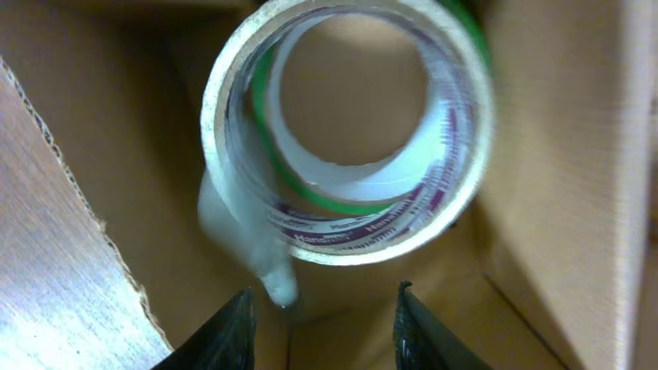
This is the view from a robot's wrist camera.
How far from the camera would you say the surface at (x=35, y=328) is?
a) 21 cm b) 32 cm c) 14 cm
a

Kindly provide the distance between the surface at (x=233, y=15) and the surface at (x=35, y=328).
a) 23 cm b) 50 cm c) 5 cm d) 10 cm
a

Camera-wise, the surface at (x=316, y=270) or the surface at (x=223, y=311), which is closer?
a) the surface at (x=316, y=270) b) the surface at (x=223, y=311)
b

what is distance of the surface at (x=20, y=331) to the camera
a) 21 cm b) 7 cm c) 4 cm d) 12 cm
a

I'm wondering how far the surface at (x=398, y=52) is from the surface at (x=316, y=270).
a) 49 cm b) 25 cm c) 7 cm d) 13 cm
d

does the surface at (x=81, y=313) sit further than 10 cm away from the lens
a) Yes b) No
a

